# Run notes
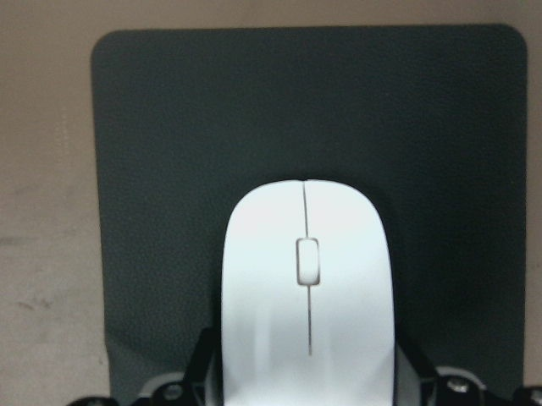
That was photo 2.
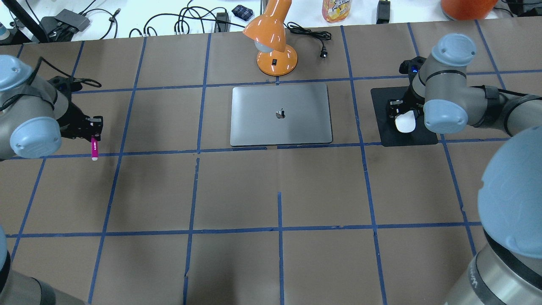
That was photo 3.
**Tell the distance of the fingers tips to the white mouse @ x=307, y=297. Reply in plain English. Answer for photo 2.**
Estimated at 1.6 inches.

